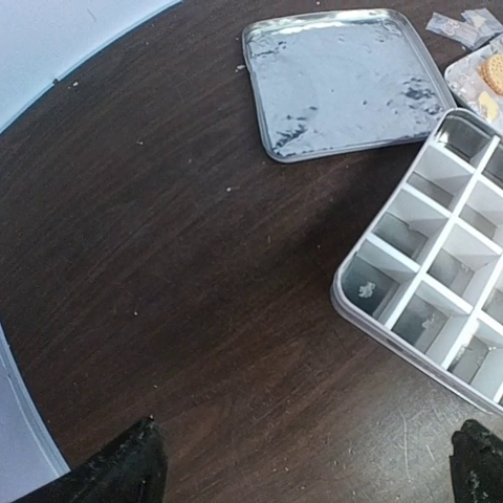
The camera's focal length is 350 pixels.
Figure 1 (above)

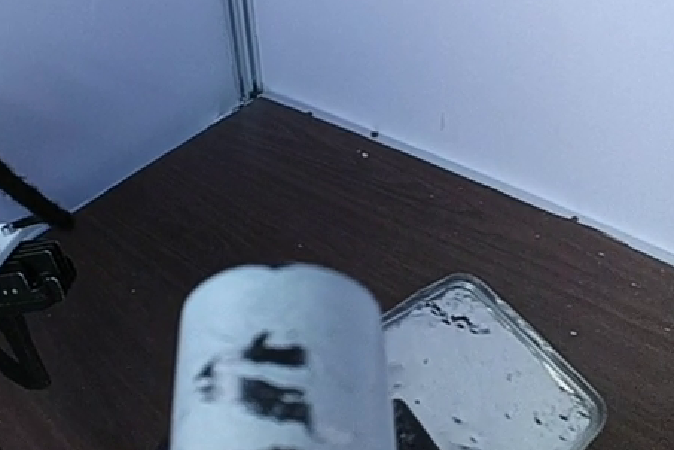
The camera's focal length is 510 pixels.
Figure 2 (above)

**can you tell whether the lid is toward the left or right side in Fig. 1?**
right

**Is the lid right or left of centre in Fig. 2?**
right

